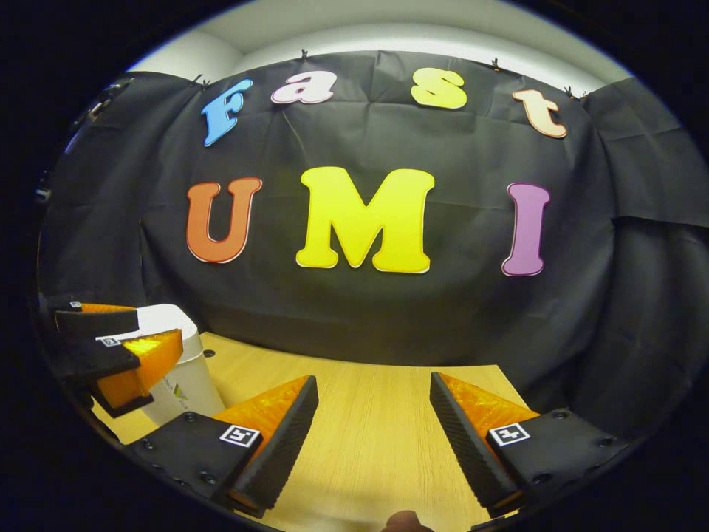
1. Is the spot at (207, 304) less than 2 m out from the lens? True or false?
true
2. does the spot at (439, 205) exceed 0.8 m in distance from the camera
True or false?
false
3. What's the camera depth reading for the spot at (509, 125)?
roughly 0.518 m
